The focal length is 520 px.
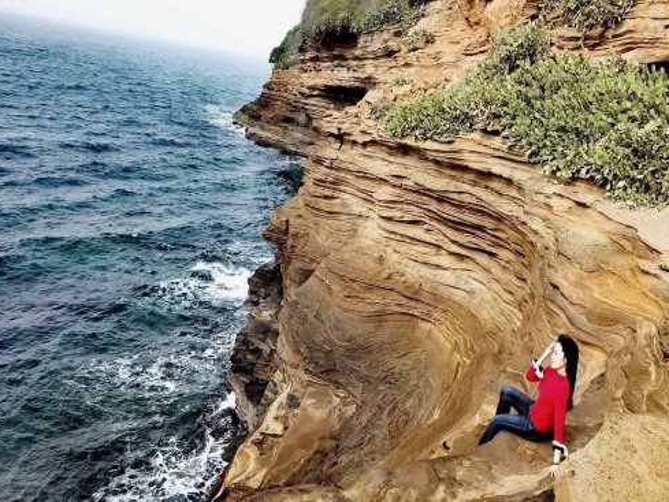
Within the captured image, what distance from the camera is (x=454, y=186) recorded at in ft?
38.4

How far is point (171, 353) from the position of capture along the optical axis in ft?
64.1

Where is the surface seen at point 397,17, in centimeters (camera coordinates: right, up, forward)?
(398, 1482, 3260)

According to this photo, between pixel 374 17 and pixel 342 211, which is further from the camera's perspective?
pixel 374 17

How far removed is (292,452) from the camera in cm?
1083

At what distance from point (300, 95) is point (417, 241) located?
35.3m

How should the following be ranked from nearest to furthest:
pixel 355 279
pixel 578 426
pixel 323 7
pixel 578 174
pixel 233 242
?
pixel 578 426, pixel 578 174, pixel 355 279, pixel 233 242, pixel 323 7

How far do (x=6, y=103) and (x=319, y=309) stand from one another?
184 feet

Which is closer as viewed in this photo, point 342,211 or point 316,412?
point 316,412

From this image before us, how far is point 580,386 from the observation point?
283 inches

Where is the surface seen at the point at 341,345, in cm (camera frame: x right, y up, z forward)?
(17, -233, 1271)

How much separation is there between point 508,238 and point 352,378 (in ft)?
16.0

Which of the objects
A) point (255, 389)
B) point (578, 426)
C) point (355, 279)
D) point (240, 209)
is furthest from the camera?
point (240, 209)

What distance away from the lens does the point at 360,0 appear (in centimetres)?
3949

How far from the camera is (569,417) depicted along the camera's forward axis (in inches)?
259

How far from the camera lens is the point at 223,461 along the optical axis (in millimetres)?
14763

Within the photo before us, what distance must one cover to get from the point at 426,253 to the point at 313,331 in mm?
3641

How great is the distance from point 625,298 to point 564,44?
34.4ft

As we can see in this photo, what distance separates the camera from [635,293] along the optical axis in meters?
7.46

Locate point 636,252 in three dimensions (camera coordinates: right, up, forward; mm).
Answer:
(4643, -21, 7880)

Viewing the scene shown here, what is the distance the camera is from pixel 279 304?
61.8 ft

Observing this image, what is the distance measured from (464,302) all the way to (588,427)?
4903 mm
